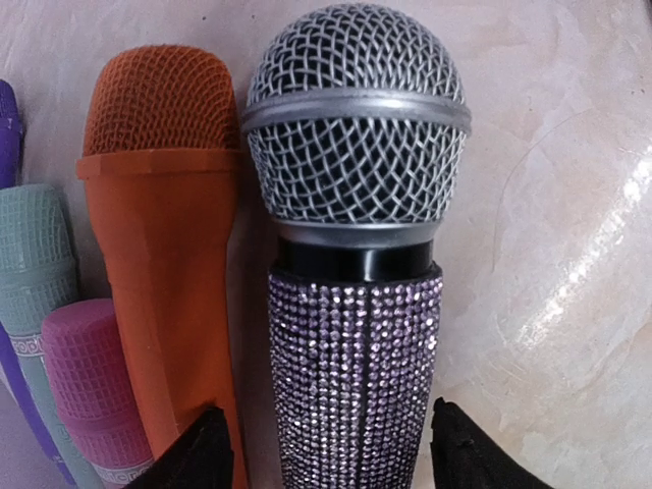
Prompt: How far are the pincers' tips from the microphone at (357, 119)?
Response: 8.0 centimeters

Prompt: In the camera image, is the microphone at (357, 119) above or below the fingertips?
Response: above

